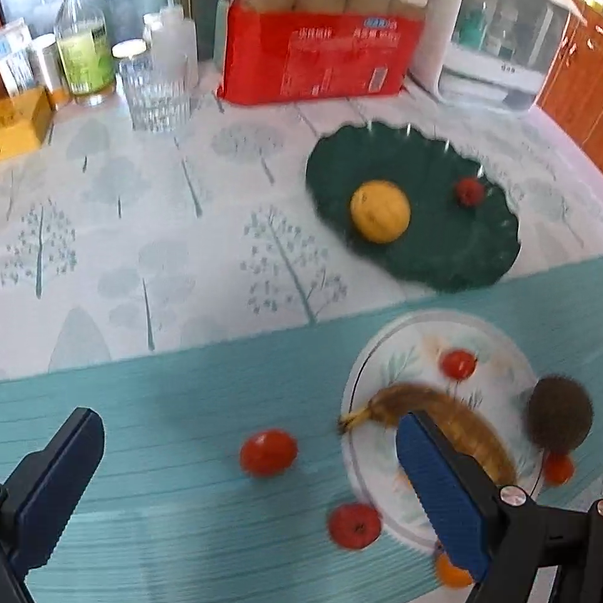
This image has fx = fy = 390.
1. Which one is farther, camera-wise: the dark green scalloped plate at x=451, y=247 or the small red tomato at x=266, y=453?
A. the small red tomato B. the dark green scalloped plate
B. the dark green scalloped plate
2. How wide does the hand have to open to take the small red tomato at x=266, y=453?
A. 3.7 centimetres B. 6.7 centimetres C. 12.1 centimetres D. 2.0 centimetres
A. 3.7 centimetres
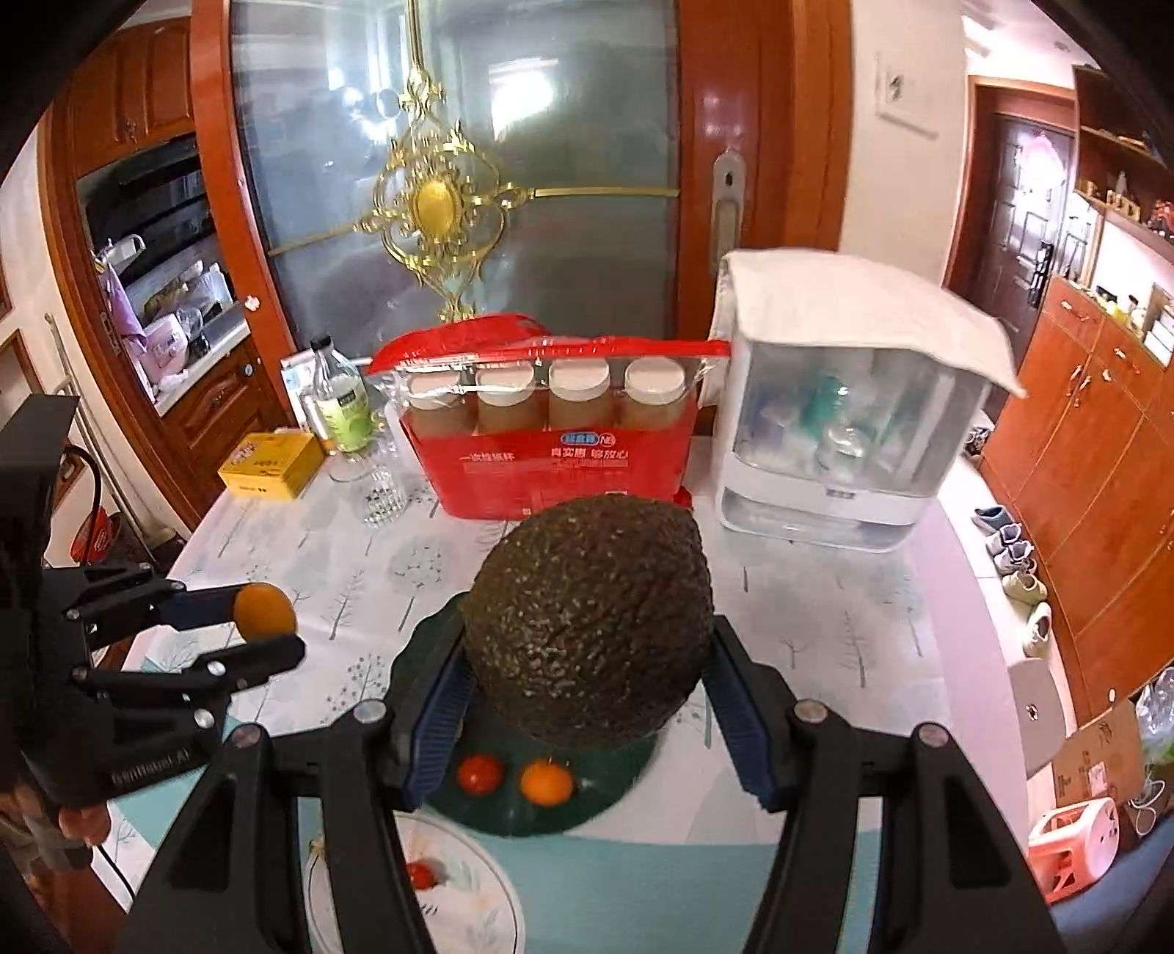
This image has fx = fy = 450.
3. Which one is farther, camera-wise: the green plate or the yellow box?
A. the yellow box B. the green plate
A. the yellow box
